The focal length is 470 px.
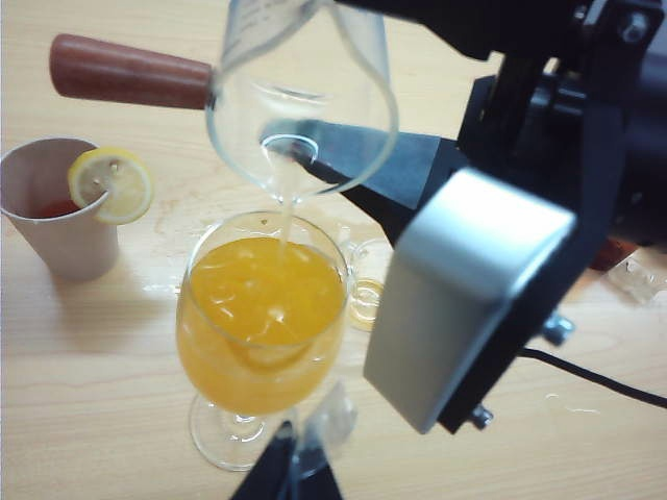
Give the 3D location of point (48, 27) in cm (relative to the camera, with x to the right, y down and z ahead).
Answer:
(-33.3, -25.3, 53.5)

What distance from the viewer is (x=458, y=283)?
0.078 metres

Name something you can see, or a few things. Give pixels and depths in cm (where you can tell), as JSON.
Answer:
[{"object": "cup", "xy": [312, 73]}, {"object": "brown wooden handle", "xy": [129, 71], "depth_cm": 14.2}]

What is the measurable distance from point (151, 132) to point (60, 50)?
0.366 meters

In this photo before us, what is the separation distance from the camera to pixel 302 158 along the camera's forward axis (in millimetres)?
166

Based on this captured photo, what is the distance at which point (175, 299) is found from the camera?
1.267ft

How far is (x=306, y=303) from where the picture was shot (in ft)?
0.659

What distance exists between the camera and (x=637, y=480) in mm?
387

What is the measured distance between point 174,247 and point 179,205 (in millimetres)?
46

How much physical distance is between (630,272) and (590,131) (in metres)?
0.477

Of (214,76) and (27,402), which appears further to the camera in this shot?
(27,402)

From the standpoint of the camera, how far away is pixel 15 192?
329 mm

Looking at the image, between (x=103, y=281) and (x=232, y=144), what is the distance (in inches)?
11.01

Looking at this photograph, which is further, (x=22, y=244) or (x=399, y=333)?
(x=22, y=244)

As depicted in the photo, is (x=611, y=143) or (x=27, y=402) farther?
(x=27, y=402)

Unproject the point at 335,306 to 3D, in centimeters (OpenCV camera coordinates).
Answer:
(-0.3, 2.4, 20.7)

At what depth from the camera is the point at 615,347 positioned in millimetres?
457

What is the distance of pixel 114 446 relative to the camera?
319 millimetres
